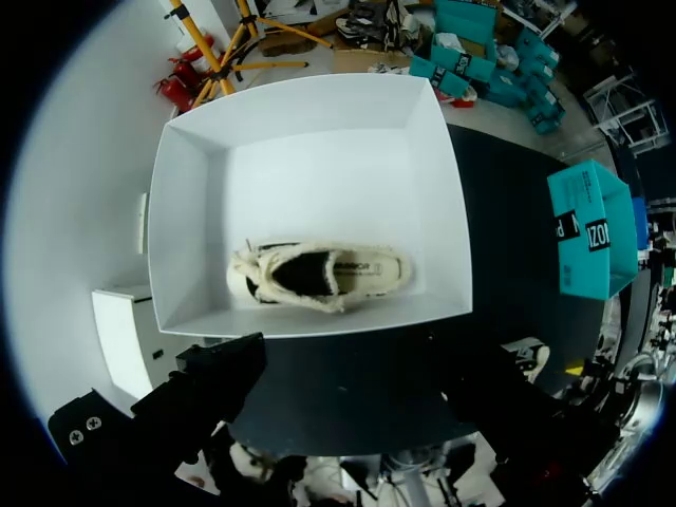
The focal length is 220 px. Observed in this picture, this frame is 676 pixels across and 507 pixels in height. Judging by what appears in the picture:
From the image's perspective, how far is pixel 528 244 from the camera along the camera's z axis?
34.7cm

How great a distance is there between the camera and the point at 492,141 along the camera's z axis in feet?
1.133

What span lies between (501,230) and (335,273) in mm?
321

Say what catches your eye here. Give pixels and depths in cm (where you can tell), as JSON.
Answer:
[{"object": "shoebox", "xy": [191, 211], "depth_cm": 29.7}, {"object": "teal box", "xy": [592, 226]}]

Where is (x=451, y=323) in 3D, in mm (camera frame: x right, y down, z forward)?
(186, 111, 346)

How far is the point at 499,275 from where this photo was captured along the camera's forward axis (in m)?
0.347

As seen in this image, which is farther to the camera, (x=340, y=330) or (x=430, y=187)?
(x=430, y=187)

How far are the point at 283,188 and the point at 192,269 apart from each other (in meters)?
0.199

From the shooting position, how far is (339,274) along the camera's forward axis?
1.047 feet

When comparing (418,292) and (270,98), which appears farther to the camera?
(418,292)

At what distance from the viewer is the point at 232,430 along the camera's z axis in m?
0.345

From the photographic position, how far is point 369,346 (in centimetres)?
34.4

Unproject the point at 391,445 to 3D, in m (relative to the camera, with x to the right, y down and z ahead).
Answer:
(0.100, 0.397, 0.347)

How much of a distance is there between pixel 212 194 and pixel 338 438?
53.0 cm

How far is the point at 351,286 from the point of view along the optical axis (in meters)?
0.318

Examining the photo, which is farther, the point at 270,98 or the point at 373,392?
the point at 373,392

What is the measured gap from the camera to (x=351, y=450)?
347mm

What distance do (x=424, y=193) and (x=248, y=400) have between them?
1.592ft
